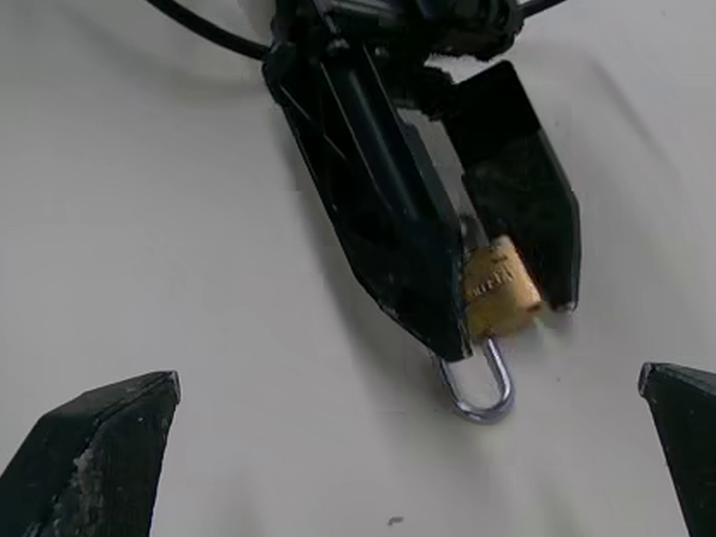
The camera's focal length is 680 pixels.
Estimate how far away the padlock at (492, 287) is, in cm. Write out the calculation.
Real size ≈ 2.6 cm
Endpoints: (473, 249), (514, 331)
Size in pixels = √((514 - 473)² + (331 - 249)²) = 92 px
Depth = focal length × real size / size in pixels = 680 × 2.6 / 92 = 19.2 cm
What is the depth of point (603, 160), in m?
0.24
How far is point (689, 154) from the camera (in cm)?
24.7
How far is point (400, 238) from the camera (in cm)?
15.4
